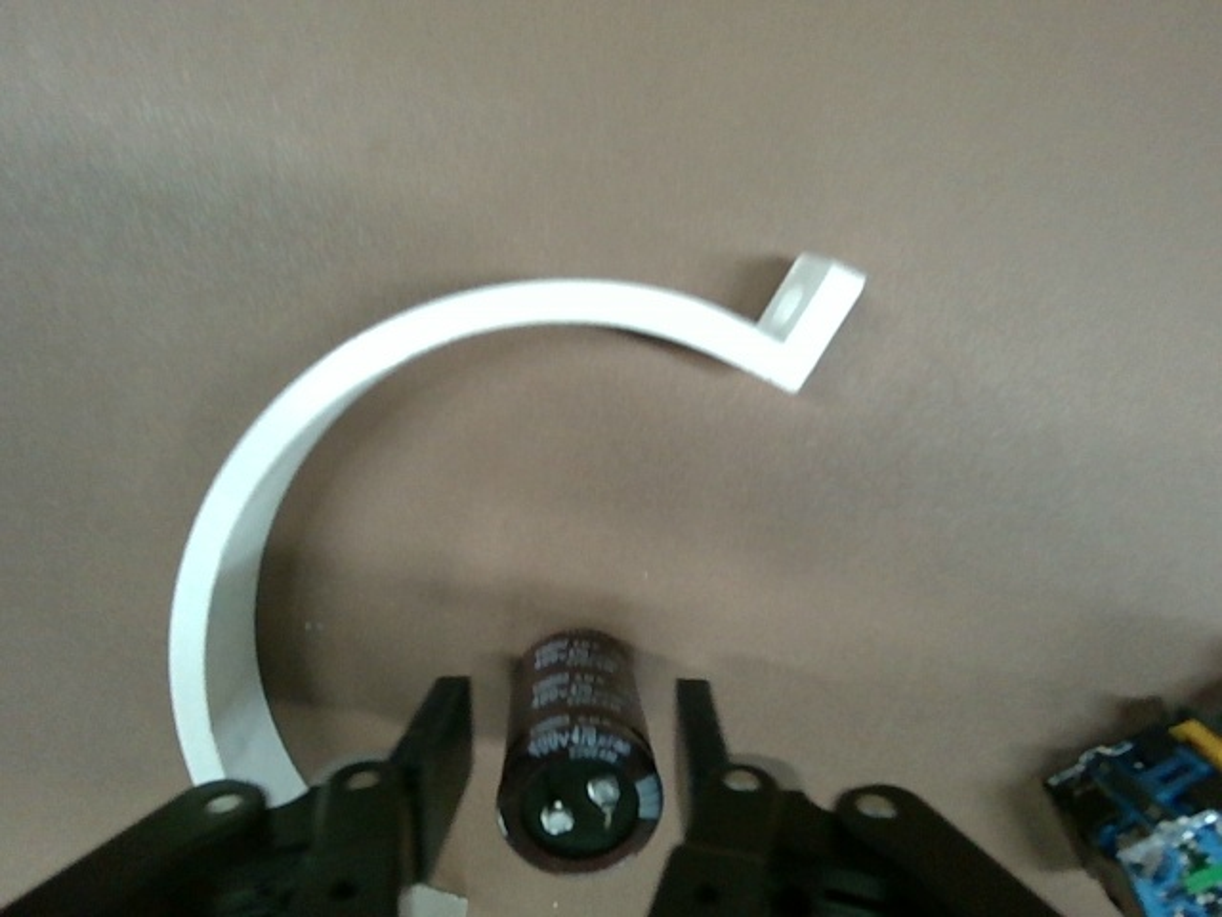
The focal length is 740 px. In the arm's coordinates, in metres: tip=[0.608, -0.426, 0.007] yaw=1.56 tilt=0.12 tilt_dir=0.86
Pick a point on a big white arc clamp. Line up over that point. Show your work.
Big white arc clamp: pixel (287, 440)
Going straight down, the gripper lands at: (570, 746)
Error right in the image ≈ -0.050 m
Error up in the image ≈ 0.071 m
Image right, in the arm's axes = (cos(yaw), sin(yaw)) = (cos(1.56), sin(1.56)) = (0.011, 1.000)
Image up, in the arm's axes = (-sin(yaw), cos(yaw)) = (-1.000, 0.011)
Move = error right × image right + error up × image up = -0.050 × (0.011, 1.000) + 0.071 × (-1.000, 0.011) = (-0.072, -0.049) m
Target = tip + move = (0.608, -0.426) + (-0.072, -0.049) = (0.536, -0.475) m
Distance to move = √((-0.072)² + (-0.049)²) = 0.087 m
Lined up before moving (within 0.02 m)? 0.087 ≥ 0.02, so no
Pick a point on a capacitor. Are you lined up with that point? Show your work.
Capacitor: pixel (583, 746)
Going straight down, the gripper lands at: (570, 746)
Error right in the image ≈ 0.002 m
Error up in the image ≈ 0.020 m
Image right, in the arm's axes = (cos(yaw), sin(yaw)) = (cos(1.56), sin(1.56)) = (0.011, 1.000)
Image up, in the arm's axes = (-sin(yaw), cos(yaw)) = (-1.000, 0.011)
Move = error right × image right + error up × image up = 0.002 × (0.011, 1.000) + 0.020 × (-1.000, 0.011) = (-0.020, 0.002) m
Target = tip + move = (0.608, -0.426) + (-0.020, 0.002) = (0.588, -0.424) m
Distance to move = √((-0.020)² + 0.002²) = 0.02010 m
Lined up (within 0.02 m)? 0.02010 ≥ 0.02, so no
